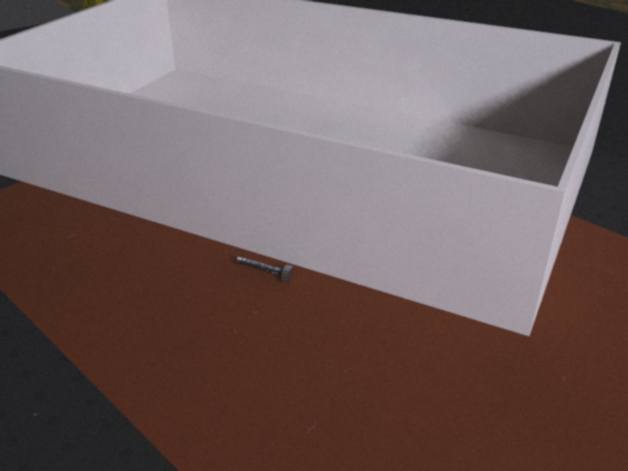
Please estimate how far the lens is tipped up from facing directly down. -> about 56°
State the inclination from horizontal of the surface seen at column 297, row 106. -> about 0°
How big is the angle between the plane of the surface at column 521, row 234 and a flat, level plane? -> about 90°
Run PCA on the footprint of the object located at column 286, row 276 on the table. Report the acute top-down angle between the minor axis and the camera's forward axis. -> about 25°
